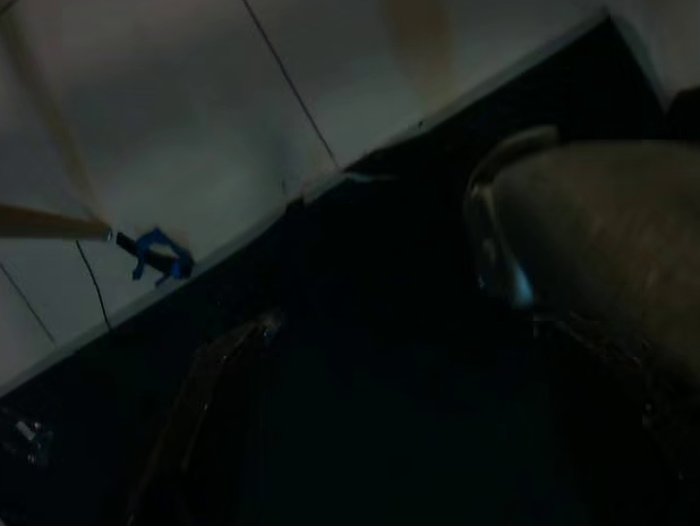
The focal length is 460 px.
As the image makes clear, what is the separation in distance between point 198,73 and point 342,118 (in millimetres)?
196

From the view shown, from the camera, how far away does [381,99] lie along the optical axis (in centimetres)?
57.3

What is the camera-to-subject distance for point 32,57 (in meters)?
0.615

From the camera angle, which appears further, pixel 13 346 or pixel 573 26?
pixel 13 346

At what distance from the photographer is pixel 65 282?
67.8 centimetres

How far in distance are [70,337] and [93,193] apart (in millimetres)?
223

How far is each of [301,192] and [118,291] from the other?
310 mm

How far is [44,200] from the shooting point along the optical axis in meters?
0.657

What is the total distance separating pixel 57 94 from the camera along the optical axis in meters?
0.624

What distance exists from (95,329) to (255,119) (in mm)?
390

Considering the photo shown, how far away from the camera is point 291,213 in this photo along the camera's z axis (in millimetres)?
607

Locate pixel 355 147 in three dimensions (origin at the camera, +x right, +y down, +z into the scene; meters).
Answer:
(0.007, -0.146, 0.586)

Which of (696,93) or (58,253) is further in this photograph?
(58,253)

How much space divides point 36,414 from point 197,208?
43.4 cm

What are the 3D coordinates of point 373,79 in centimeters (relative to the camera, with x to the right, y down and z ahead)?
(2.9, -22.7, 57.1)

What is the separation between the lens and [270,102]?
23.32 inches

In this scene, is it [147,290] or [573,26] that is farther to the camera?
[147,290]

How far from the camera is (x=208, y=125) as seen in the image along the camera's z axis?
0.607 metres

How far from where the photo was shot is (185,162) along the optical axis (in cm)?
61.9

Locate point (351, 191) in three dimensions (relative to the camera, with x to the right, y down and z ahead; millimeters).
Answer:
(2, -92, 592)

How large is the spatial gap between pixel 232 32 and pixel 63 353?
20.74 inches
